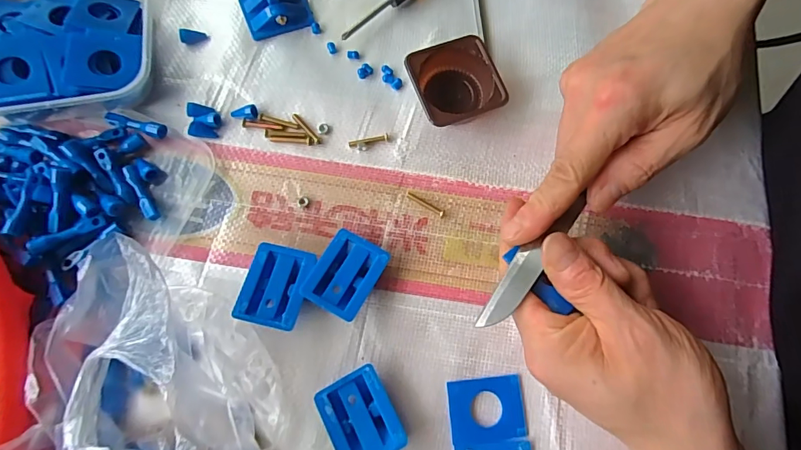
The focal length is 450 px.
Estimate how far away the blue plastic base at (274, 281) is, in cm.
25.7
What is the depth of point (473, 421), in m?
0.25
